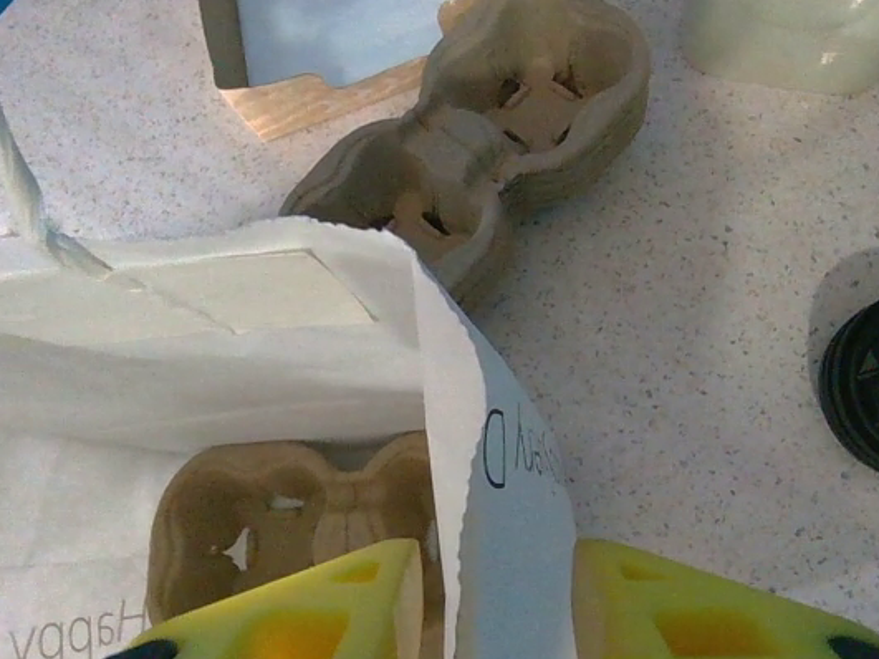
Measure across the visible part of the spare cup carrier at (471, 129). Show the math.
Physical span ≈ 9.1 cm
Endpoints: (422, 83), (550, 202)
Apparent span = √((550 - 422)² + (202 - 83)²) = 175 px
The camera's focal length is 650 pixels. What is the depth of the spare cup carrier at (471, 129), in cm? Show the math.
Depth = focal length × physical span / apparent span = 650 × 9.1 / 175 = 33.8 cm
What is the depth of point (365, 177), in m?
0.342
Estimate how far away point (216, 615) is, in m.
0.069
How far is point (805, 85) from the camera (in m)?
0.375
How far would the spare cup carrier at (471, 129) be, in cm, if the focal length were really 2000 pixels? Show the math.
Depth = focal length × physical span / apparent span = 2000 × 9.1 / 175 = 104.0 cm
